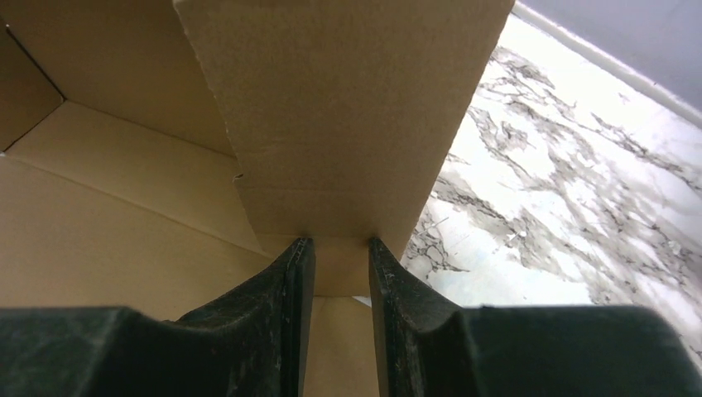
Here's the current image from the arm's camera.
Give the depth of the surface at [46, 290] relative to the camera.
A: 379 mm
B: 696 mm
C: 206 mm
C: 206 mm
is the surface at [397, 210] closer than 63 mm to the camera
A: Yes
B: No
B: No
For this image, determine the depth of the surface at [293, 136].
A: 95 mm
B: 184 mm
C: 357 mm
A: 95 mm
